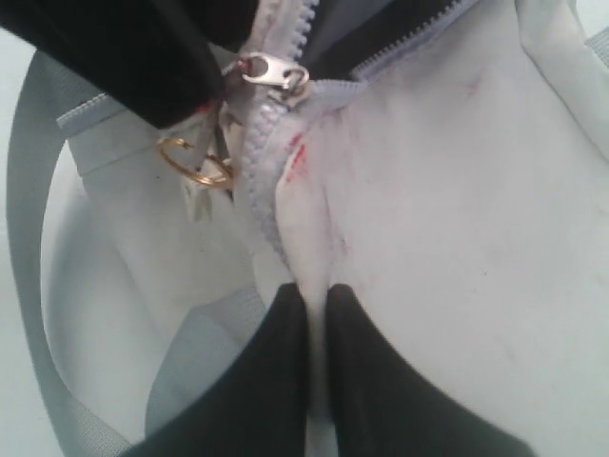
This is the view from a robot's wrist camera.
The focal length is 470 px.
Is it pixel 444,424 or pixel 73,354 that's closer to the camera?
A) pixel 73,354
B) pixel 444,424
Answer:
B) pixel 444,424
Pixel 107,409 to pixel 89,398, how far? (Unit: cm)
Answer:
1 cm
I want to know how far pixel 65,365 is from the camera.
A) 24 cm
B) 51 cm
C) 35 cm
Answer:
A) 24 cm
Find the distance between pixel 427,406 and pixel 73,354.
A) 15 cm
B) 34 cm
C) 23 cm
D) 51 cm
Answer:
C) 23 cm
How much further from the camera does pixel 85,281 appear to be than pixel 427,406?
A) 28 cm
B) 19 cm
Answer:
B) 19 cm
Camera distance of pixel 107,409?
A) 14 cm
B) 24 cm
Answer:
B) 24 cm
What distance separates pixel 89,398 from the camera?
A) 39 cm
B) 64 cm
C) 24 cm
D) 15 cm
Answer:
C) 24 cm
